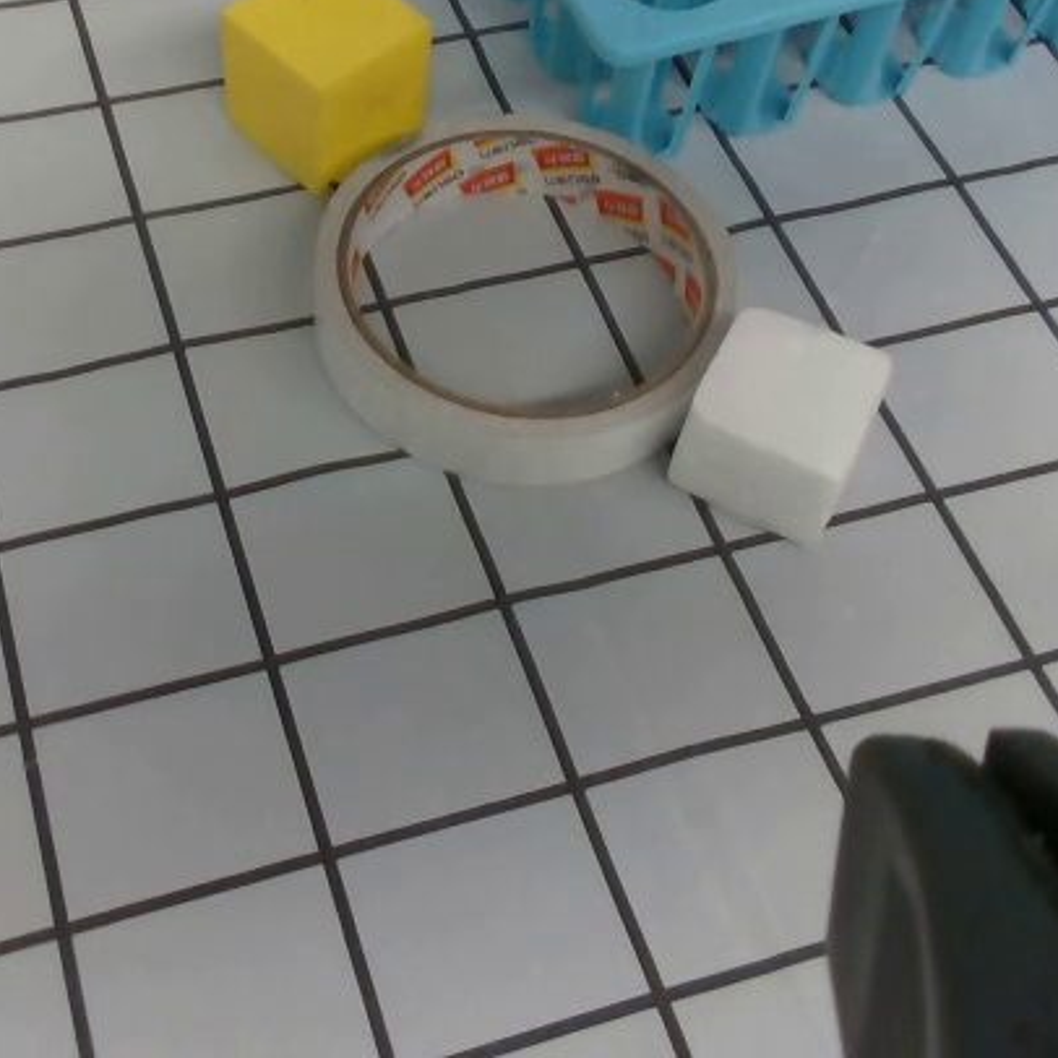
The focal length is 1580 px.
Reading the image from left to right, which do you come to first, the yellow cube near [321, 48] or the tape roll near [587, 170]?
The yellow cube.

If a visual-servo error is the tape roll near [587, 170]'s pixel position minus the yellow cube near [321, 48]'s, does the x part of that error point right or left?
Right.

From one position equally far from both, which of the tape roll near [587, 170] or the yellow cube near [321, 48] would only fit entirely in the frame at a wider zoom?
The tape roll.

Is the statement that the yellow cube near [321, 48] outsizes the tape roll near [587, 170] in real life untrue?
Yes.

